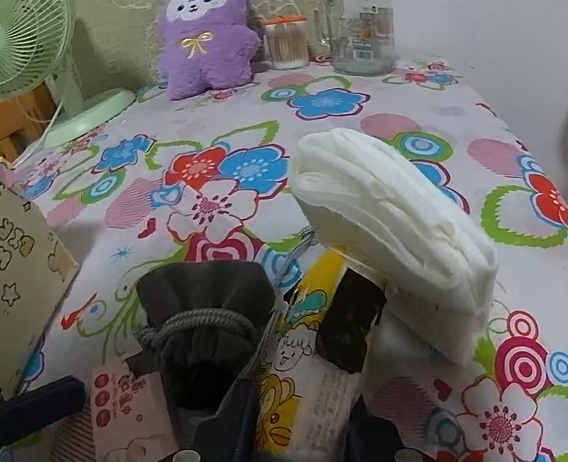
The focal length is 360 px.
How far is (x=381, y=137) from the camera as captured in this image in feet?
0.939

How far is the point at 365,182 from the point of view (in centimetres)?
10.0

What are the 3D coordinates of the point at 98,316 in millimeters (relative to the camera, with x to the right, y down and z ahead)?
(-109, 45, 186)

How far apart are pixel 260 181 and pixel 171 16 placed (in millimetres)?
361

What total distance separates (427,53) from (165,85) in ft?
1.428

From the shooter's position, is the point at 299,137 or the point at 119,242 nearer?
the point at 119,242

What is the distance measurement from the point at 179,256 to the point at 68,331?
0.083 m

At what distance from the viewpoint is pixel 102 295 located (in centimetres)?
19.9

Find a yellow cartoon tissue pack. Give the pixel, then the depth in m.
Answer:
[291,367], 0.095 m

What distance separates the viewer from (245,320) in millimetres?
128

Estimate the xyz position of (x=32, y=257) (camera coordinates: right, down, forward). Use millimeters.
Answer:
(-152, 8, 178)

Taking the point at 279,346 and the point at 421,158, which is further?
the point at 421,158

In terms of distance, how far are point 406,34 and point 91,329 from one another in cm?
58.5

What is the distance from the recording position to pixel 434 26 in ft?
1.588

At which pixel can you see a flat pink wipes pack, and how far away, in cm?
(122, 408), 13.1 cm

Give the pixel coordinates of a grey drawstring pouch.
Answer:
[204, 321]

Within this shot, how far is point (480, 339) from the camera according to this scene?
0.139m

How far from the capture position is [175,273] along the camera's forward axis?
0.475ft

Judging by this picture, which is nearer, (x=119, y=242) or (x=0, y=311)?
(x=0, y=311)

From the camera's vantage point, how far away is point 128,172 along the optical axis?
0.318m
